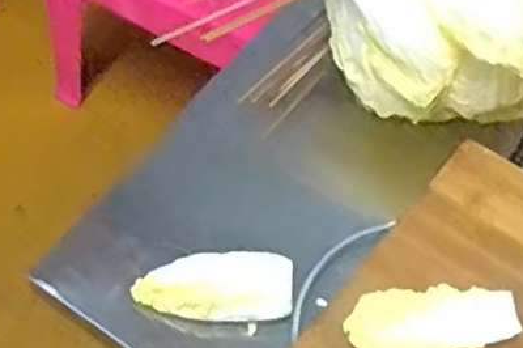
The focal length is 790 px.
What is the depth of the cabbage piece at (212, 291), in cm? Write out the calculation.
Edges: (130, 287), (292, 286)
True size ≈ 10.5 cm
Size in pixels = √((292 - 130)² + (287 - 286)²) = 162 px
Depth = focal length · true size / size in pixels = 790 · 10.5 / 162 = 51.2 cm
